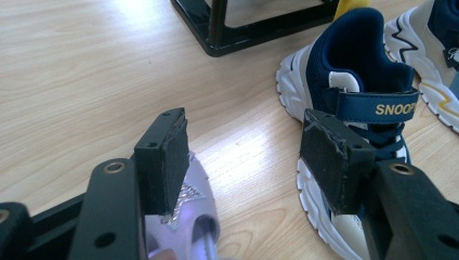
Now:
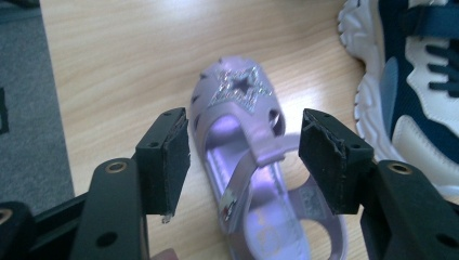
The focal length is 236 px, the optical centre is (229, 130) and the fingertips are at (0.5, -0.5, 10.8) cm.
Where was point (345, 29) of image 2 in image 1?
[283, 91]
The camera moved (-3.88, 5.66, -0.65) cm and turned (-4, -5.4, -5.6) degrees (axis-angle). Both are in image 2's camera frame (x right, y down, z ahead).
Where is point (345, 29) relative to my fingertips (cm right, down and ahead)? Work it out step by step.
In image 1: (283, 91)
Lens distortion: small
Without the rotation = (283, 91) rotated by (4, 5.4, 5.6) degrees = (312, 79)
Parallax in y = 79 - 29 = 50 px
Pixels from centre = 79 - 130 = -51 px
Depth = (focal length * move down - pixels from centre * move ahead) / parallax = (236 * 5.66 - (-51) * (-0.65)) / 50 = (1335.76 - 33.15) / 50 = 1302.61 / 50 = 26.1 cm
Right of the camera: about 13.1 cm
Down from the camera: about -11.3 cm
Offset = (right, down, depth) - fingertips = (13.1, -11.3, 26.1) - (0.5, -0.5, 10.8) = (12.6, -10.8, 15.3) cm
Would closing now pinch that exact spot? no
